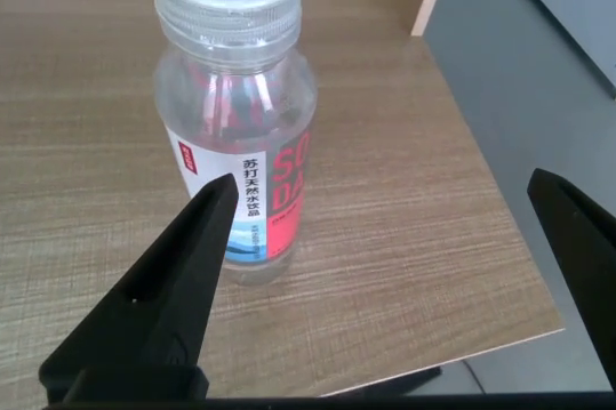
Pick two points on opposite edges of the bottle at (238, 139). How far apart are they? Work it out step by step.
Real size ≈ 4.8 cm
Edge pixels: (169, 139), (308, 139)
Apparent size = 308 - 169 = 139 px
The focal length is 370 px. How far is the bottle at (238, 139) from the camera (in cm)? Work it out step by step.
Distance = focal length × real size / apparent size = 370 × 4.8 / 139 = 12.8 cm
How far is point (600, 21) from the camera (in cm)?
169.5
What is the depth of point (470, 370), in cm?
105.1
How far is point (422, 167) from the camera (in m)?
0.336
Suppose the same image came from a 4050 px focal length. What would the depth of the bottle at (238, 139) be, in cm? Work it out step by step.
Distance = focal length × real size / apparent size = 4050 × 4.8 / 139 = 139.9 cm
